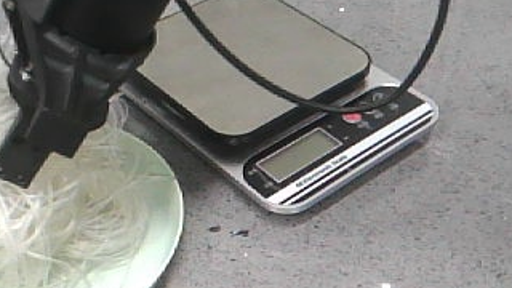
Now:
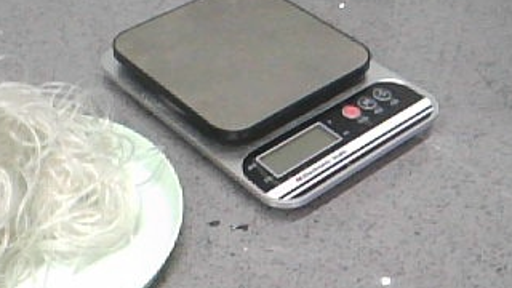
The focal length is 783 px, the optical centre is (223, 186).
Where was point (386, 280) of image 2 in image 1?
[386, 286]
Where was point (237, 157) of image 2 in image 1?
[237, 162]
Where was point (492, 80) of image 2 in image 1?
[492, 85]
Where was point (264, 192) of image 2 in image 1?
[265, 198]
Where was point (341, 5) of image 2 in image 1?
[341, 9]
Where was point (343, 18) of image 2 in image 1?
[343, 22]
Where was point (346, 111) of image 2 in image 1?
[346, 115]
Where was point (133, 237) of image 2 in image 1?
[139, 244]
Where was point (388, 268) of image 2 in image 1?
[388, 273]
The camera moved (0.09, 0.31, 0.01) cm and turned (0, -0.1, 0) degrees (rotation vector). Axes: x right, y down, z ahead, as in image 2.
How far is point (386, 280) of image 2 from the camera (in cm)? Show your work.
Same point in image 1: (386, 286)
Lens distortion: small
With the camera's turn undone = (386, 286) rotated by (0, 0.1, 0) degrees = (387, 286)
Disparity in y = 286 - 280 = 6 px, too small to triangulate
Depth ≈ 42.5 cm
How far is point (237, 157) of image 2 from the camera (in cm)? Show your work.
Same point in image 1: (237, 162)
Lens distortion: small
With the camera's turn undone = (237, 162) rotated by (0, 0.1, 0) degrees = (238, 162)
Disparity in y = 162 - 157 = 5 px, too small to triangulate
Depth ≈ 47.3 cm
